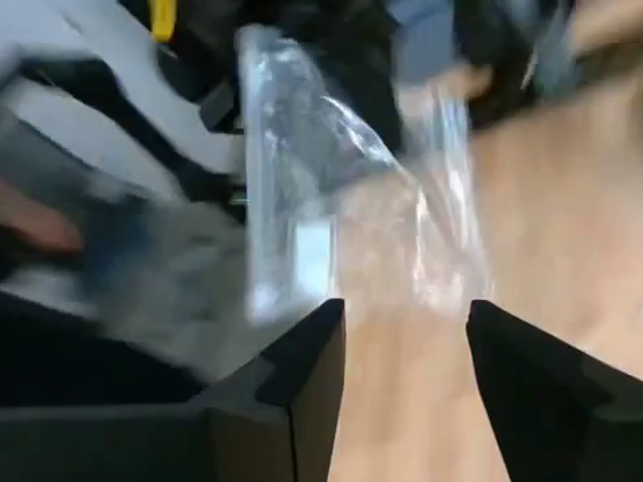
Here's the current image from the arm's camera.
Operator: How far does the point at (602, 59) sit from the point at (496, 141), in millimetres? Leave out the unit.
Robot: 180
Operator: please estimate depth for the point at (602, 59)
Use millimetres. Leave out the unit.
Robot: 567
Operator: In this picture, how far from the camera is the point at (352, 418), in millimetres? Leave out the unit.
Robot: 532
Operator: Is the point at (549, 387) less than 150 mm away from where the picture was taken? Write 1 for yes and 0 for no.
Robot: 1
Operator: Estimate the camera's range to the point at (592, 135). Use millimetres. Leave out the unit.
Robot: 520
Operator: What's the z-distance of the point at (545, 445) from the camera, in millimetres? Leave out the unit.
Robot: 65
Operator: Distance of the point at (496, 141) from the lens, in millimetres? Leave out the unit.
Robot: 624
